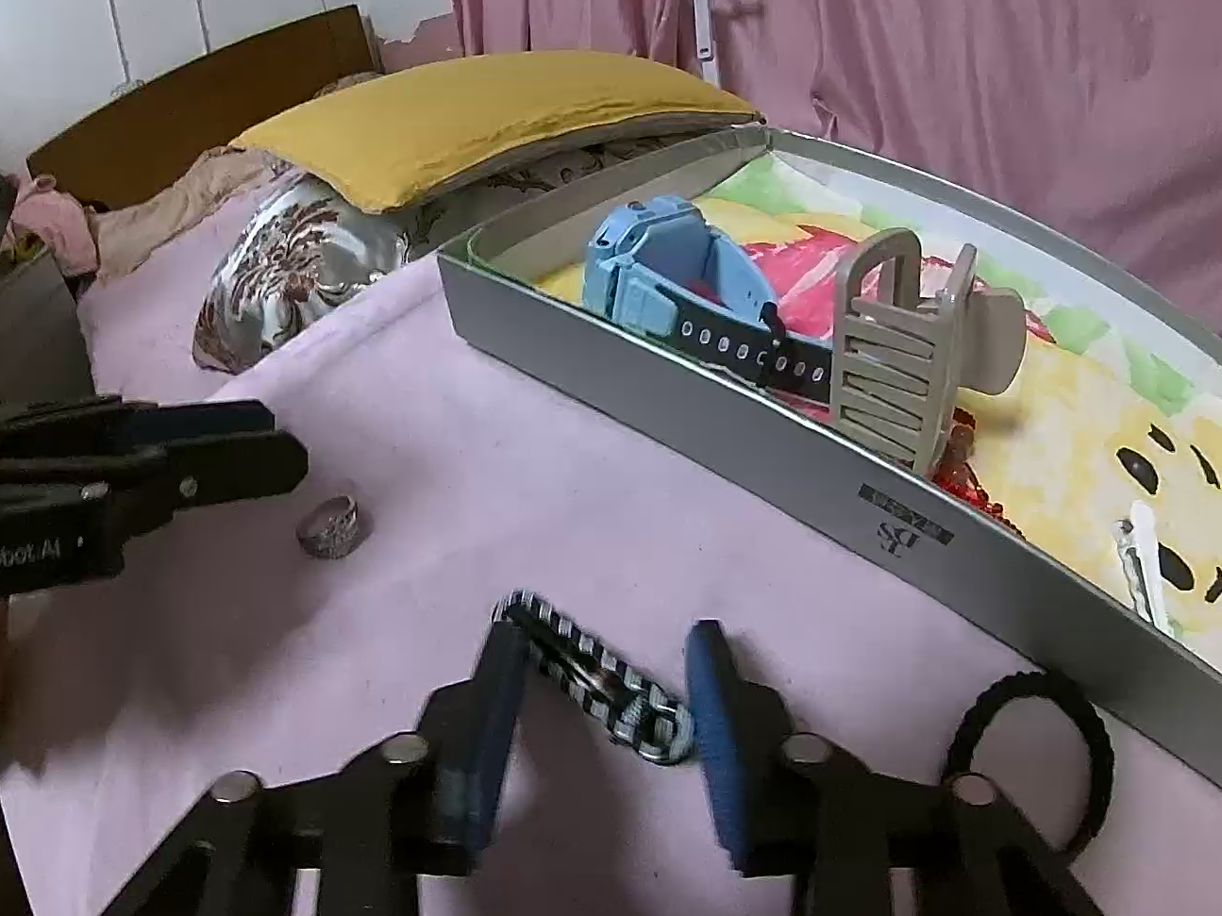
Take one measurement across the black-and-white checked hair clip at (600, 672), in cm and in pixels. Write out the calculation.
Real span ≈ 1.4 cm
Endpoints: (577, 704), (615, 652)
Span in the image = √((615 − 577)² + (704 − 652)²) = 64 px
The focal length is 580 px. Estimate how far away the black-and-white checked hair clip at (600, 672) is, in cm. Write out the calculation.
Distance = focal length × real span / span in the image = 580 × 1.4 / 64 = 12.7 cm
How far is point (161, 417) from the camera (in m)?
0.15
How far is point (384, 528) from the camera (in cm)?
15.4
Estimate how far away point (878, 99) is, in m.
0.90
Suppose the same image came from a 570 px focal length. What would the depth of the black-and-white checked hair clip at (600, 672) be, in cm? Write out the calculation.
Distance = focal length × real span / span in the image = 570 × 1.4 / 64 = 12.5 cm
